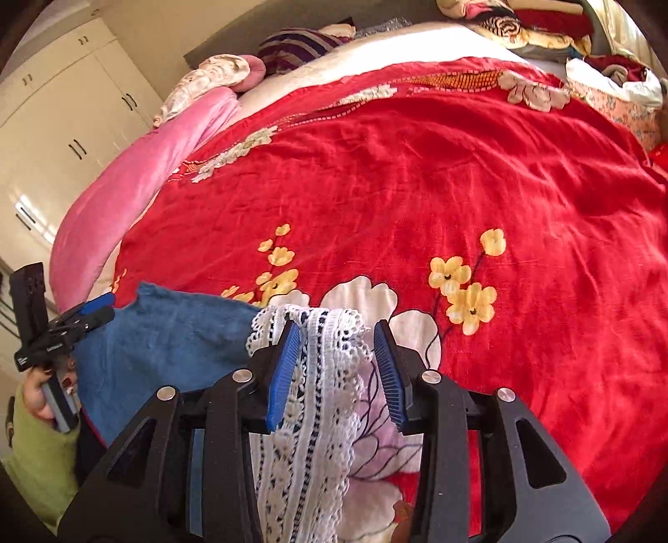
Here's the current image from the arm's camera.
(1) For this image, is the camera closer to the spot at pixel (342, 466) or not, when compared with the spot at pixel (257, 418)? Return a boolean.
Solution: False
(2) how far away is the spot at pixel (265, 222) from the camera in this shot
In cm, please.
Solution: 25 cm
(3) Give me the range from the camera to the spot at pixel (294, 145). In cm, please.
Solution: 32 cm
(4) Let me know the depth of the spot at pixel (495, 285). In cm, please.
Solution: 12 cm
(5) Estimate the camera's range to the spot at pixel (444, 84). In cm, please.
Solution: 28 cm
